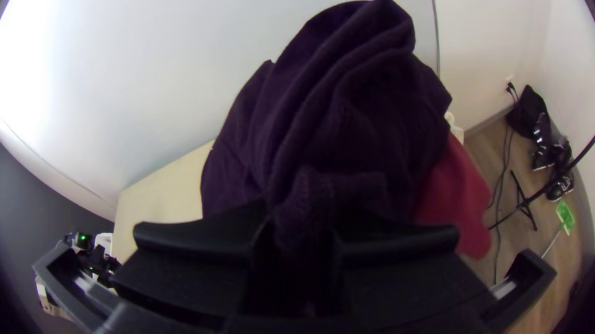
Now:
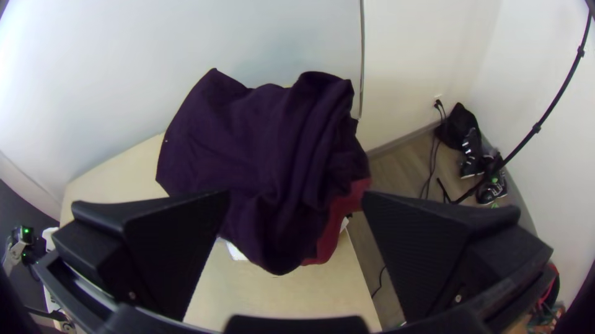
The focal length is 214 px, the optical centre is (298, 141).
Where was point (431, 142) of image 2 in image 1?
[504, 130]
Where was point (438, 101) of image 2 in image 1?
[510, 84]
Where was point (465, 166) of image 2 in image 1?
[537, 157]
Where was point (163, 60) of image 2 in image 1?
[210, 57]
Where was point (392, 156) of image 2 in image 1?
[466, 147]
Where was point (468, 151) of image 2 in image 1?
[539, 140]
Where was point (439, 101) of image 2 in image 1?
[511, 84]
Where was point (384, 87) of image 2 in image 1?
[460, 70]
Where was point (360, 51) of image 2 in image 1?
[434, 29]
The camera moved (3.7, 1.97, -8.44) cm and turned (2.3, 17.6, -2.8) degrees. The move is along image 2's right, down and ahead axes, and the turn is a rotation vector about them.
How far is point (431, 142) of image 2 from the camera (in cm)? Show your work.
Same point in image 1: (504, 130)
Lens distortion: too large to triangulate
Depth ≈ 132.2 cm
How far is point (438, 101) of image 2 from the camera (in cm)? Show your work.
Same point in image 1: (510, 84)
Lens distortion: too large to triangulate
Depth ≈ 105.3 cm
